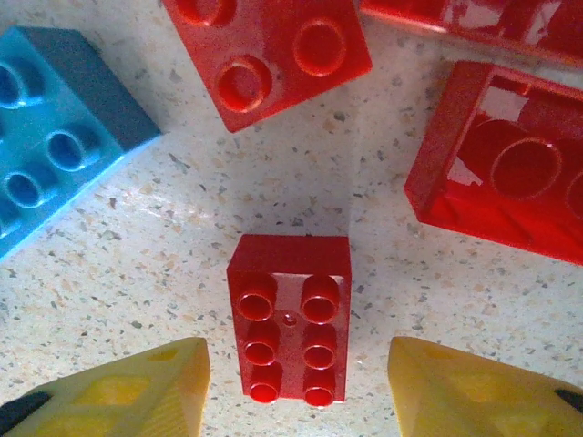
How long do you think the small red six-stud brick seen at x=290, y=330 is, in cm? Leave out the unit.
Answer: 5.1
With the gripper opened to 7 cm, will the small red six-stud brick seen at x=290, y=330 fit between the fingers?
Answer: yes
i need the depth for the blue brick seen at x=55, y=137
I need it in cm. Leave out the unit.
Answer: 7.4
